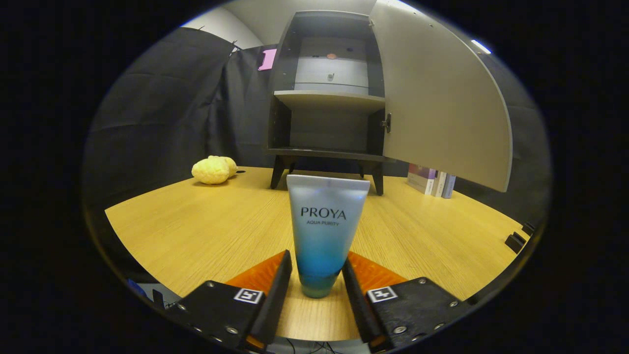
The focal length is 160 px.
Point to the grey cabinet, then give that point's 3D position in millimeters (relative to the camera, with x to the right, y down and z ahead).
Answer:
[327,99], at (24, -281, 409)

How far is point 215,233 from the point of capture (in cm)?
20.4

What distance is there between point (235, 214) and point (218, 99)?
1.004 metres

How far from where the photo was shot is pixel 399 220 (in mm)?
286

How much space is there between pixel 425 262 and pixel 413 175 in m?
0.504

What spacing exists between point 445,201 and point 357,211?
1.606 ft

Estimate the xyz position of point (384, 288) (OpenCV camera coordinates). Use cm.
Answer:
(3.7, 6.8, 6.6)

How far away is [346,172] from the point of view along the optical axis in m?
0.802

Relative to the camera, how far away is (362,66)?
56.4 cm

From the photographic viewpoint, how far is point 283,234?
23.1 cm

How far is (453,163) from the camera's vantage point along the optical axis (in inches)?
6.01

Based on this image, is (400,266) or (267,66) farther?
(267,66)

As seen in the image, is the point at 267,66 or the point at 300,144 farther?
the point at 267,66

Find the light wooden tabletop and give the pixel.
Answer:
[196, 231]

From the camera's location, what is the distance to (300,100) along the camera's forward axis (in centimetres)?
43.1

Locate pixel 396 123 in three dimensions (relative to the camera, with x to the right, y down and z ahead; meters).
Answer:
(0.184, -0.163, 0.326)

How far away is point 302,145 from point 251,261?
559mm

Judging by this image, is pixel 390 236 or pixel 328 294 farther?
pixel 390 236

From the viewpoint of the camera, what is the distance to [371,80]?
20.78 inches
